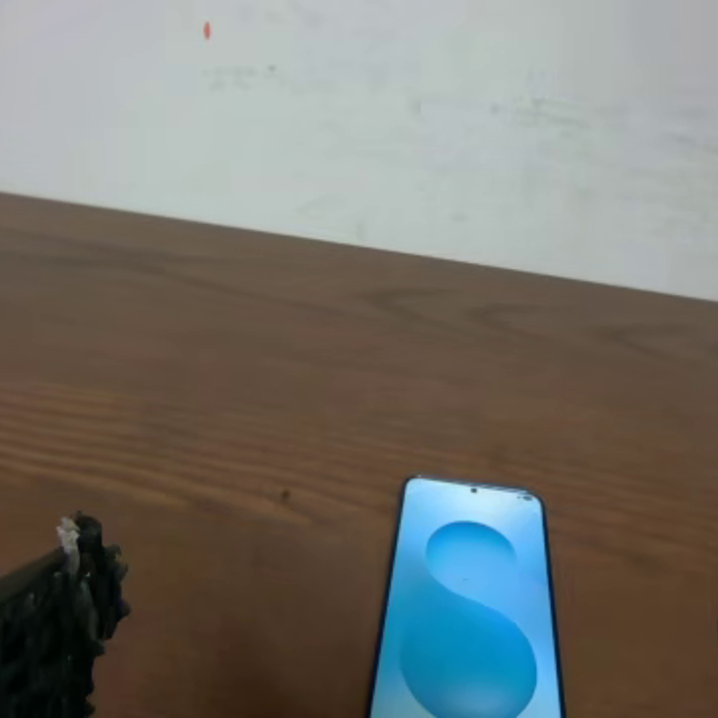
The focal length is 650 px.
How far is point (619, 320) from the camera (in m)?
0.558
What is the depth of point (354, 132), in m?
0.556
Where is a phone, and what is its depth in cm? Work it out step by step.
Position in the image: (467, 639)
Edge pixels: (387, 597), (551, 597)
Span in the image = 551 - 387 = 164 px
Physical span ≈ 7.3 cm
Depth = focal length × physical span / span in the image = 650 × 7.3 / 164 = 28.9 cm
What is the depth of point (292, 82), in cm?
53.8
